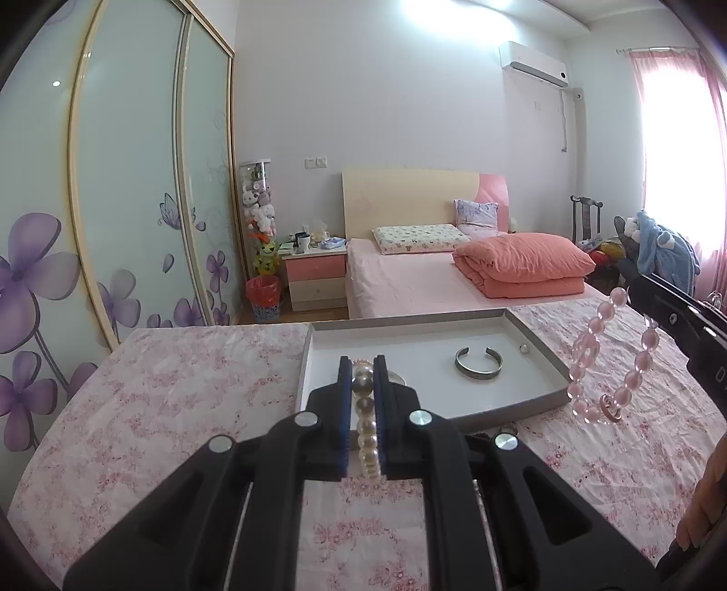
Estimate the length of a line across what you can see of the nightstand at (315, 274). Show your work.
Physical size ≈ 47.2 cm
Endpoints: (313, 247), (319, 309)
Apparent size = √((319 − 313)² + (309 − 247)²) = 62 px
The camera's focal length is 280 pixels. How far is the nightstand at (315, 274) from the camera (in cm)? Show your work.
Depth = focal length × physical size / apparent size = 280 × 47.2 / 62 = 213.2 cm
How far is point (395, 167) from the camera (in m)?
2.116
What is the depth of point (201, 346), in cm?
41.6
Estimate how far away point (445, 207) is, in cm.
221.1
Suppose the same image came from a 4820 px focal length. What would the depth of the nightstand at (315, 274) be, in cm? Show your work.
Depth = focal length × physical size / apparent size = 4820 × 47.2 / 62 = 3669.4 cm
